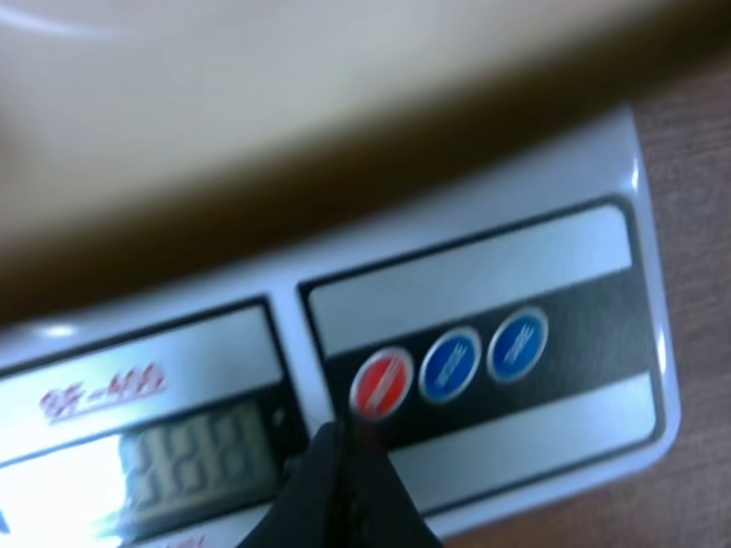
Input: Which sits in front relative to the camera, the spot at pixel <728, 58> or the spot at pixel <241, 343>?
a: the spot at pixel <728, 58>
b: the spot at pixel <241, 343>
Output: b
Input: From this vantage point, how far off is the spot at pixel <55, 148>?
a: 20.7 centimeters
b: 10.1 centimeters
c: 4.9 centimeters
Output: b
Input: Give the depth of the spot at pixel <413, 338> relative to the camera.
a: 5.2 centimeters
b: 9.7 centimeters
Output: b
